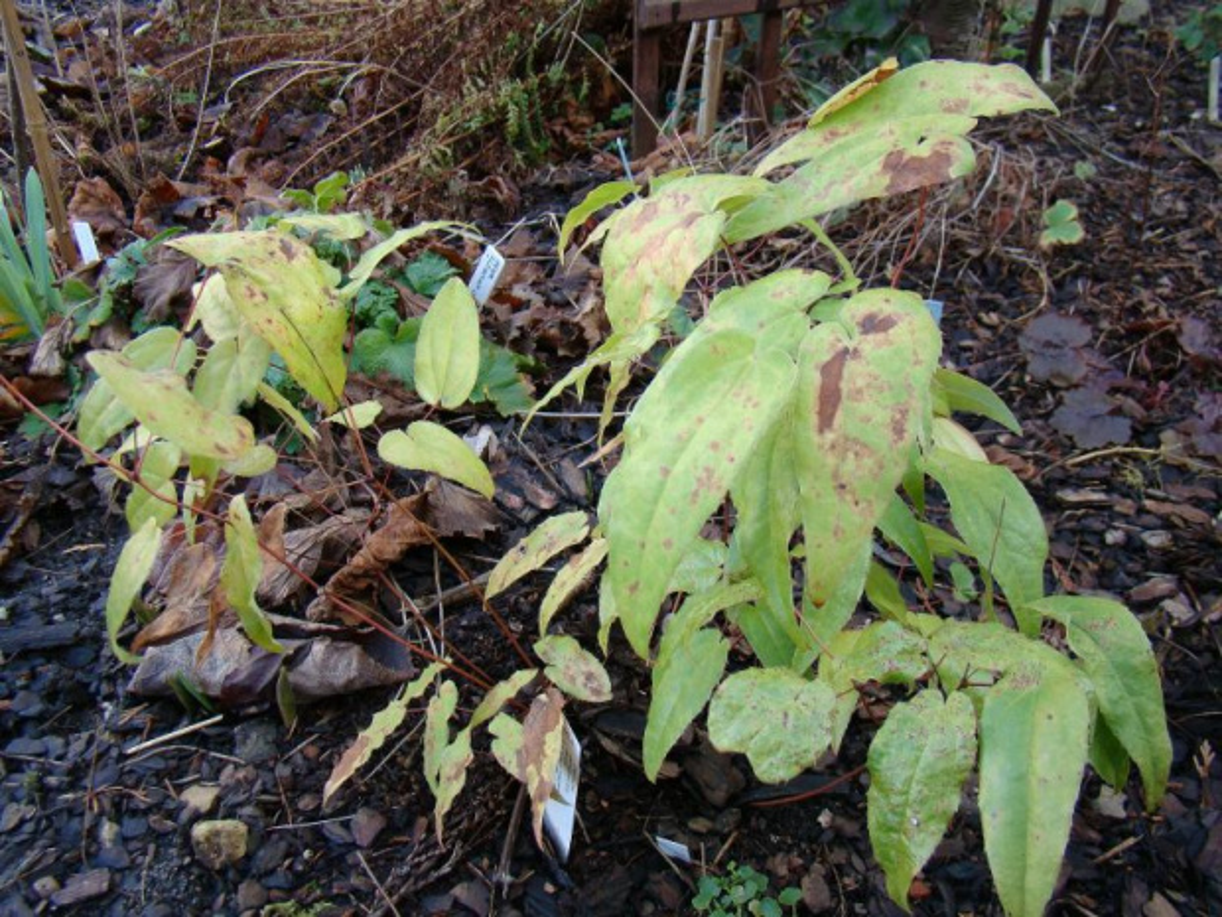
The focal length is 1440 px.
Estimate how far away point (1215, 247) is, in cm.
99.1
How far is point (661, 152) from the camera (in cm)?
102.7
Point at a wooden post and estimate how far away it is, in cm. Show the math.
Pixel: (765, 73)
Endpoints: (757, 141), (775, 10)
Span in the image = sqrt((775 - 757)**2 + (141 - 10)**2) = 132 px
Physical span ~ 9.7 cm
Distance from the camera = focal length * physical span / span in the image = 1440 * 9.7 / 132 = 105.8 cm
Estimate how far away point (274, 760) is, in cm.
65.2
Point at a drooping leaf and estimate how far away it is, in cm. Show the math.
Pixel: (858, 436)
Endpoints: (818, 637), (885, 290)
Span in the image = sqrt((885 - 818)**2 + (637 - 290)**2) = 353 px
Physical span ~ 10.6 cm
Distance from the camera = focal length * physical span / span in the image = 1440 * 10.6 / 353 = 43.2 cm
